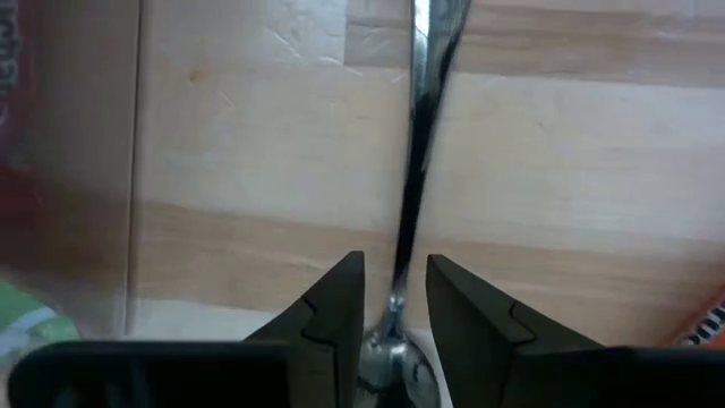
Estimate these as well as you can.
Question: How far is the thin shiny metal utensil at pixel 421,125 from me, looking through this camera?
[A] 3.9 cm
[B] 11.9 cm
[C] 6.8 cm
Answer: B

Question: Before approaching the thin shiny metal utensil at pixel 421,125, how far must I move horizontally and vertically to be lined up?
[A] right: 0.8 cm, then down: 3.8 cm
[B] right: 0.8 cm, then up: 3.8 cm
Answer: B

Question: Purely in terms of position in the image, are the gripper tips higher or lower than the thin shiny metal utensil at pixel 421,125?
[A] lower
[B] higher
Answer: A

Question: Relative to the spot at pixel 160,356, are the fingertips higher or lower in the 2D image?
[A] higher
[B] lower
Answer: A

